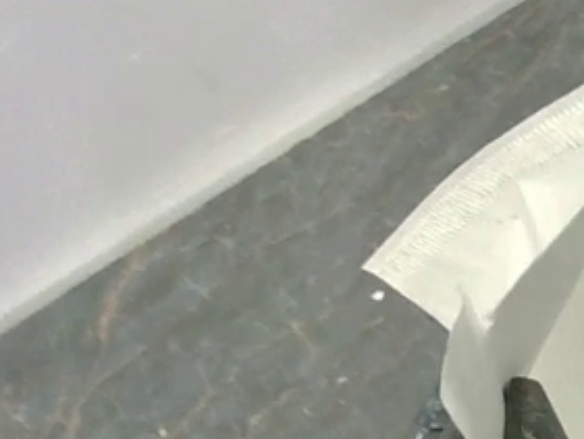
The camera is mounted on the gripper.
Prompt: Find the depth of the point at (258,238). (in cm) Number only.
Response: 62.0

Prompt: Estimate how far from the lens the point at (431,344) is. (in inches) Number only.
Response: 19.9

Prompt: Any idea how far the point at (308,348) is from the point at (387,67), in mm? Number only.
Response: 209

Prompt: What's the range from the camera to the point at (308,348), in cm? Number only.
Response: 54.9

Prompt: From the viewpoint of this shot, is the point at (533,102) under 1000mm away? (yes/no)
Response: Yes.

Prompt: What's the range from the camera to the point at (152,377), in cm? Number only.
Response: 60.4

